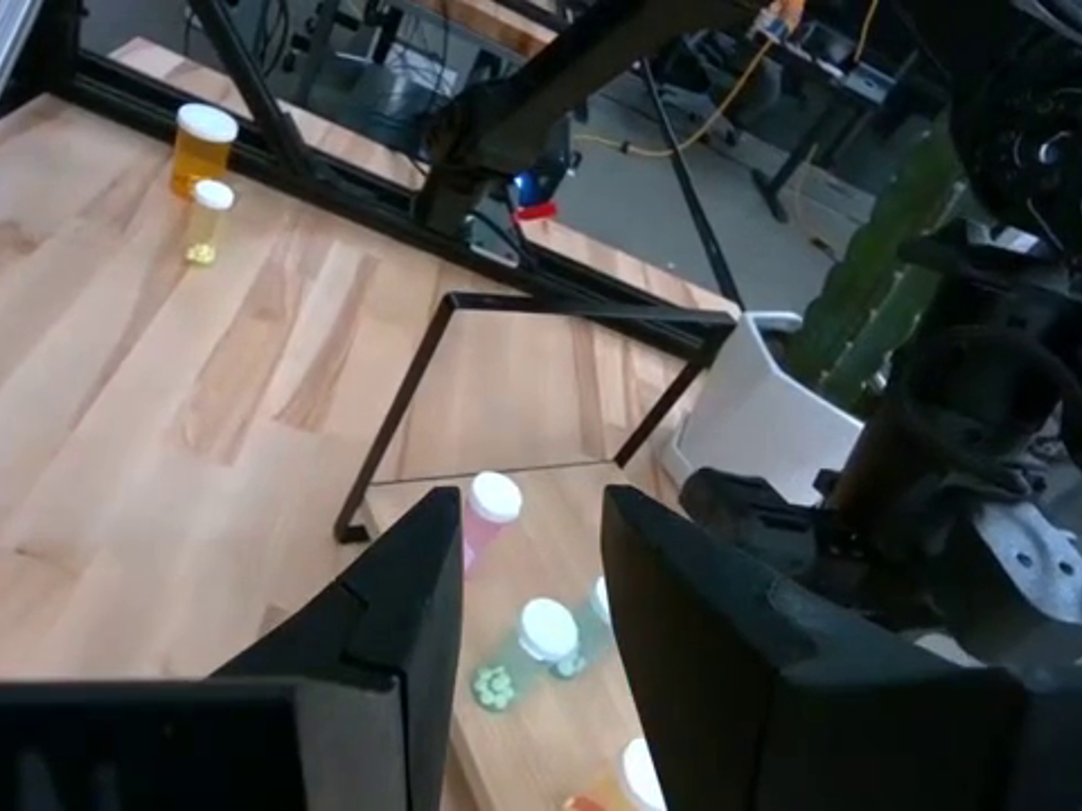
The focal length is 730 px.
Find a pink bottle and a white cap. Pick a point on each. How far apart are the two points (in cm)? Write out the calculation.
Pink bottle: at (494, 496), depth ≈ 34.8 cm
White cap: at (551, 627), depth ≈ 30.7 cm
Gap across the image ≈ 5.4 cm
Depth gap = 34.8 − 30.7 = 4.1 cm
Straight-line distance = √(gap across the image² + depth gap²) = √(5.4² + 4.1²) = 6.8 cm
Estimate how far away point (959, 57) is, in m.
0.290
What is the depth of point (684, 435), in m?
0.593
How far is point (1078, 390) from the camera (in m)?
0.246
